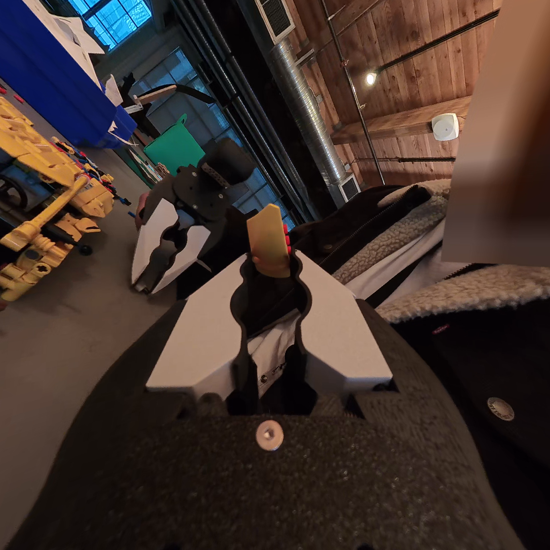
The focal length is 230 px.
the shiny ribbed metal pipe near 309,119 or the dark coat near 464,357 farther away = the shiny ribbed metal pipe
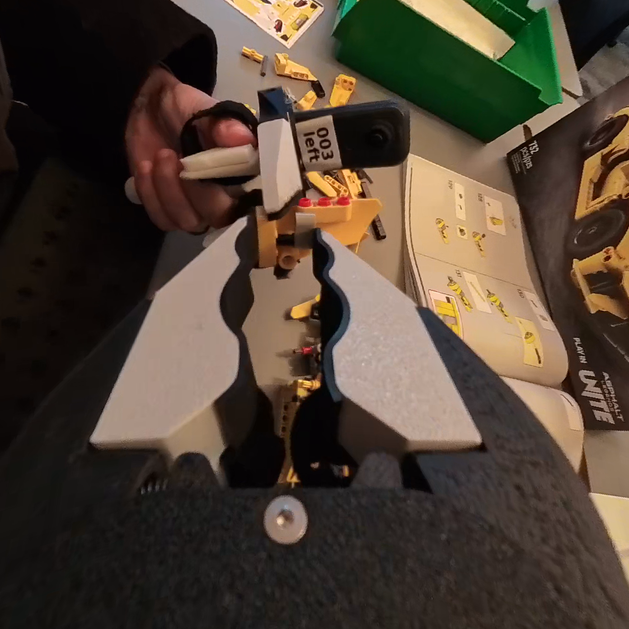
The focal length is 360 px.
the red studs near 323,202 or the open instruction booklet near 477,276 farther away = the open instruction booklet
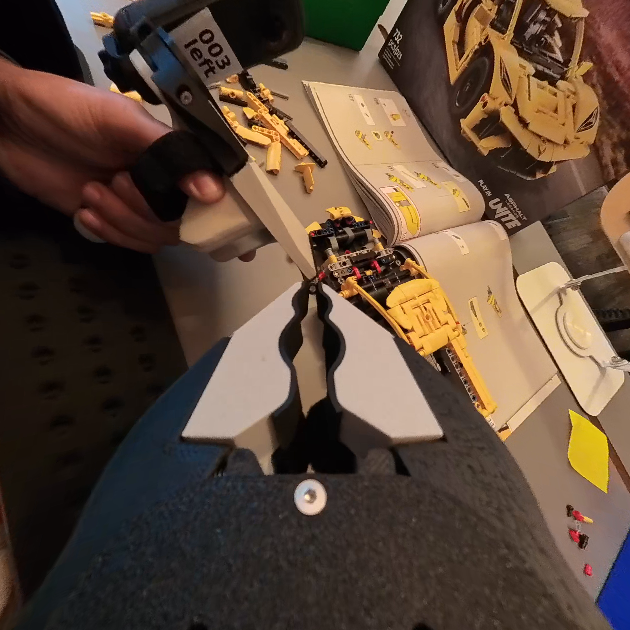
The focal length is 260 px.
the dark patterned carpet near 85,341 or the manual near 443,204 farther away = the manual
